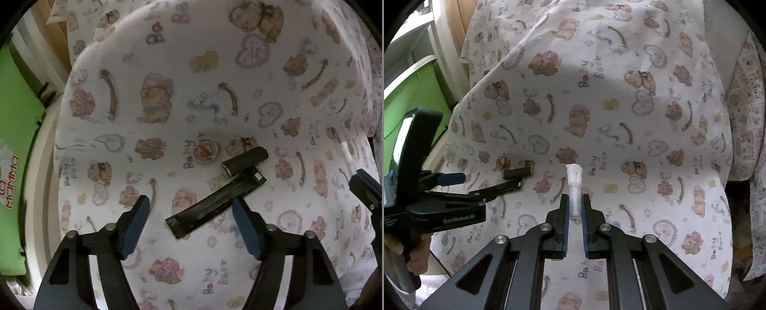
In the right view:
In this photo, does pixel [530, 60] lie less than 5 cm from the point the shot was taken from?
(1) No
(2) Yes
(1) No
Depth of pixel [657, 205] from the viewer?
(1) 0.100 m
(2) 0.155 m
(2) 0.155 m
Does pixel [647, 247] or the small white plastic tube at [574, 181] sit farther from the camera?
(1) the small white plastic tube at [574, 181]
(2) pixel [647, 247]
(1) the small white plastic tube at [574, 181]
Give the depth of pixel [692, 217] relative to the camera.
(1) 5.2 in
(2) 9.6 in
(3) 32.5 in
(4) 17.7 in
(1) 5.2 in
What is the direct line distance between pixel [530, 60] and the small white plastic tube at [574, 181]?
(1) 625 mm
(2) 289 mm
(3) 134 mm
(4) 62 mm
(3) 134 mm
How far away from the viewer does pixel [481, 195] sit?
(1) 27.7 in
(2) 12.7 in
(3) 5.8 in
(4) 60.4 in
(3) 5.8 in
